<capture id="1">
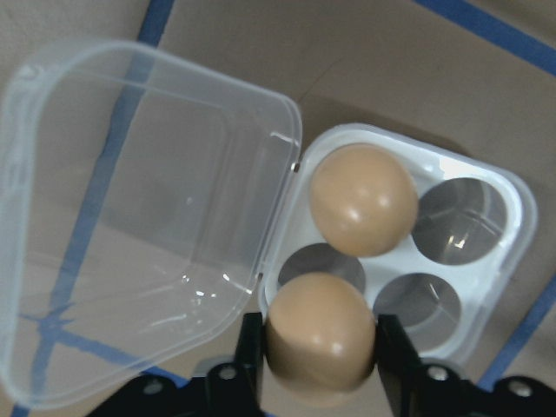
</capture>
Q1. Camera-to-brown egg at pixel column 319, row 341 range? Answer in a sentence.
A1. I'd say 134 millimeters.

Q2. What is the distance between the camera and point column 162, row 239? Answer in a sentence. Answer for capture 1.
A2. That's 210 millimeters.

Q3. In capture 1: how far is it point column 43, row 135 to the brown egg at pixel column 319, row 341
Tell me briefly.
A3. roughly 158 millimeters

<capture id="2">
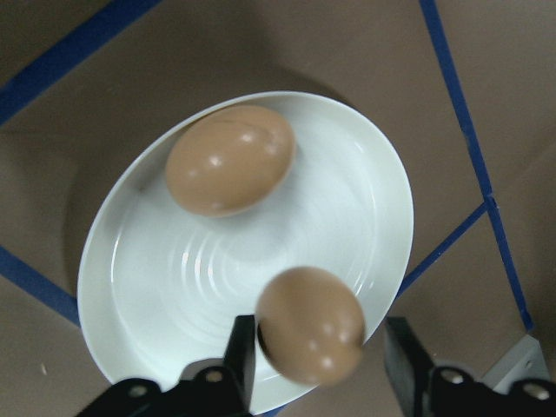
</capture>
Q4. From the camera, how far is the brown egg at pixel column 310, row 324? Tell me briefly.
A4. Maybe 141 millimeters.

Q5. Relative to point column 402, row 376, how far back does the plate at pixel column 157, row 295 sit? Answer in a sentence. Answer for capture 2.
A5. The plate at pixel column 157, row 295 is farther by 79 millimeters.

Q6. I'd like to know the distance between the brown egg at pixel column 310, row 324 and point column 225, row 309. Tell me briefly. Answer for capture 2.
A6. About 96 millimeters apart.

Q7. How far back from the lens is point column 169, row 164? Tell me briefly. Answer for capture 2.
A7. 168 millimeters, roughly.

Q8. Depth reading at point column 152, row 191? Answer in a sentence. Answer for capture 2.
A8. The camera is 181 millimeters from point column 152, row 191.

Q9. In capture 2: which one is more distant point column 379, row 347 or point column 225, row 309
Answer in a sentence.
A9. Point column 379, row 347 is more distant.

